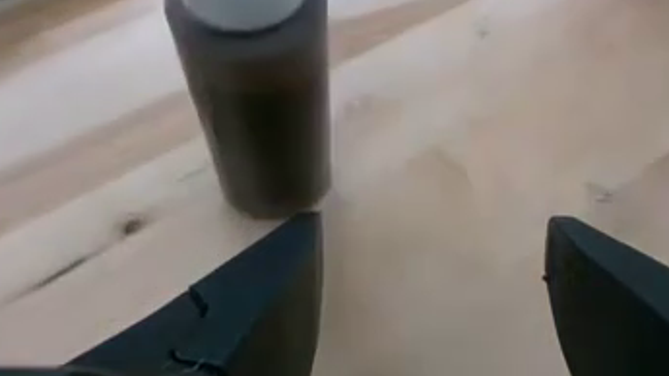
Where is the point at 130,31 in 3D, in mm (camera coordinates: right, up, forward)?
(-76, 59, 238)

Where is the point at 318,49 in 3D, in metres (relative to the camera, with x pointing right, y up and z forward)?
(-0.003, 0.031, 0.141)

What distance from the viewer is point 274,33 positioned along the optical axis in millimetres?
131

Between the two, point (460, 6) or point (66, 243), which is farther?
point (460, 6)

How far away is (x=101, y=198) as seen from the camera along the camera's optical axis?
0.202m

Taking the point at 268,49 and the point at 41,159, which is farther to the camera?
the point at 41,159

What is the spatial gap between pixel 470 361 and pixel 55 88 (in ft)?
0.545

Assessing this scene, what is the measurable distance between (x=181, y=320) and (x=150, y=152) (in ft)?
0.490

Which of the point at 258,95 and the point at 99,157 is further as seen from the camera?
the point at 99,157

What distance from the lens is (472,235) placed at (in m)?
0.196

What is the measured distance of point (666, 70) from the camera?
231 mm

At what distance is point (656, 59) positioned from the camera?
0.234 metres

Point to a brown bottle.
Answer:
[247, 33]

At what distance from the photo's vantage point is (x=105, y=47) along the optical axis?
0.234 meters

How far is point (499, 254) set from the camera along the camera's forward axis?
0.192 meters

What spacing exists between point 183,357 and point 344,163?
0.149 m

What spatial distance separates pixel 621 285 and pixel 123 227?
156mm

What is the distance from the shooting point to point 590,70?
9.07 inches
